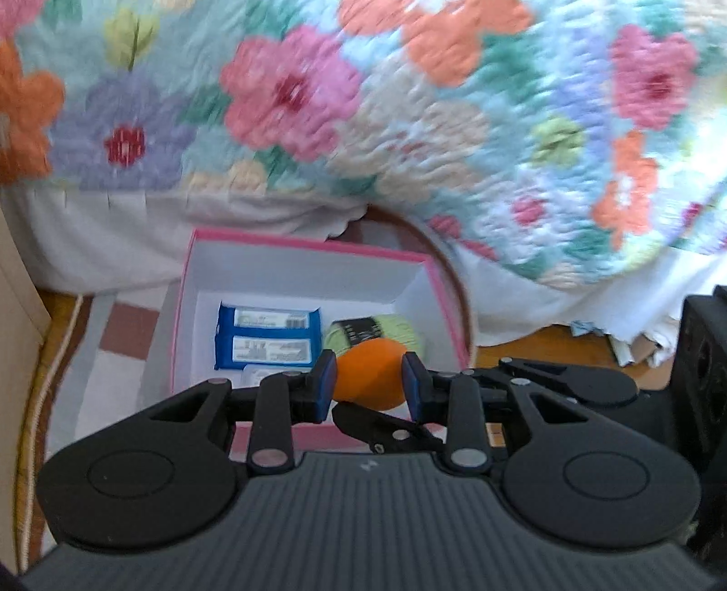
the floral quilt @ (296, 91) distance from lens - 30cm.
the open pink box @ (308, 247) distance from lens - 36cm.
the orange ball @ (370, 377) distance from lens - 14cm.
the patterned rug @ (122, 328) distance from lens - 31cm.
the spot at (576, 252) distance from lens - 37cm.
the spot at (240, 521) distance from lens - 4cm.
